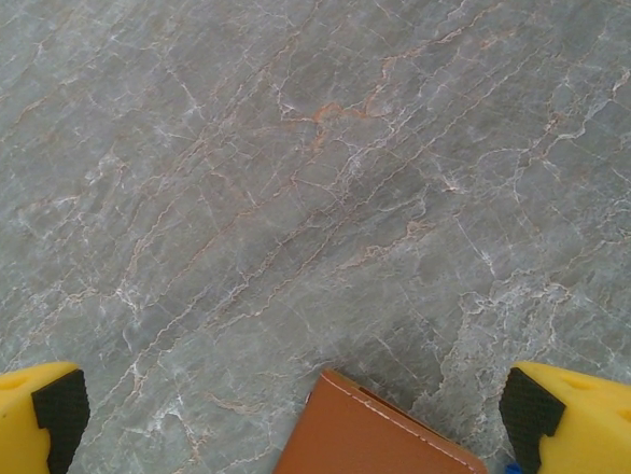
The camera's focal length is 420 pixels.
Estimate the sideways and vertical offset of the brown card holder at (373, 442) from the gripper's line of sight. Give it in centimeters. -> right: 3; down: 8
What is the forward (approach-axis) distance from the jaw tips to the brown card holder at (373, 442), in centimeters? Leave out the unit. -> 4
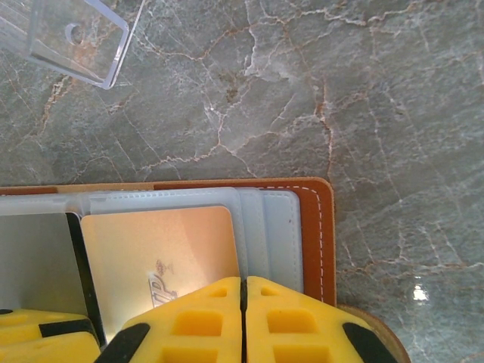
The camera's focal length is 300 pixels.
Estimate the sideways and vertical offset of the brown stitched cover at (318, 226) from the gripper's line of sight. Give it in centimeters. -> right: 2; up: 2
What is the forward (approach-axis) distance from the jaw tips to the pale tan-orange card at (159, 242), in centimeters? Leave out the unit. -> 1
